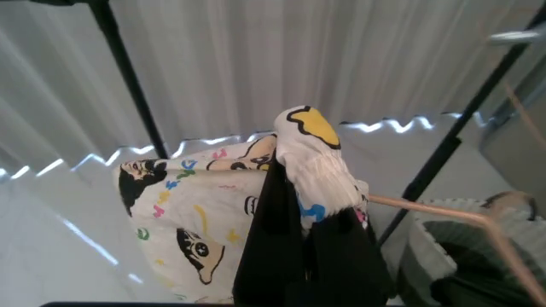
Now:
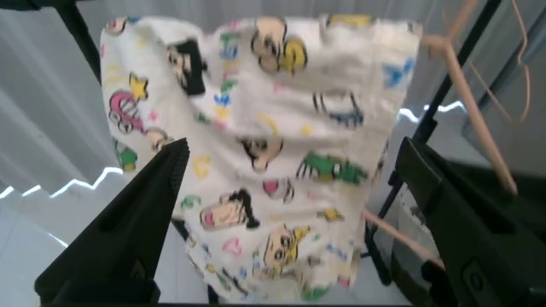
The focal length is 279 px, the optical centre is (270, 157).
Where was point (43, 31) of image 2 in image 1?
[67, 20]
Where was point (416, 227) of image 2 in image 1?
[429, 244]
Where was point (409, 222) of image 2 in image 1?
[421, 237]
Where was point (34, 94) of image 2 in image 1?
[54, 80]
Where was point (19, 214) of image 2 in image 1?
[32, 197]
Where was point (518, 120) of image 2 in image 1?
[540, 139]
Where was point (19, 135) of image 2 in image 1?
[37, 119]
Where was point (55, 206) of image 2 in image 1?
[67, 192]
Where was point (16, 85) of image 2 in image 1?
[38, 71]
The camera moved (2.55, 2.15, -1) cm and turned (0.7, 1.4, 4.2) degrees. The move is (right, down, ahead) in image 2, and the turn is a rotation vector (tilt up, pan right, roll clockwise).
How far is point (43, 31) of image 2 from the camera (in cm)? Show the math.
Same point in image 1: (67, 20)
Lens distortion: small
Without the rotation = (67, 20) rotated by (-0.7, -1.4, -4.2) degrees = (48, 37)
Disparity in y = 37 - 31 = 6 px, too small to triangulate
Depth by eye: about 99.1 cm
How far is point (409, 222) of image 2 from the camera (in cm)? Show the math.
Same point in image 1: (421, 237)
Lens distortion: small
Without the rotation = (421, 237) rotated by (-0.7, -1.4, -4.2) degrees = (418, 229)
Disparity in x = 418 - 409 = 9 px, too small to triangulate
Depth by eye: about 86.2 cm
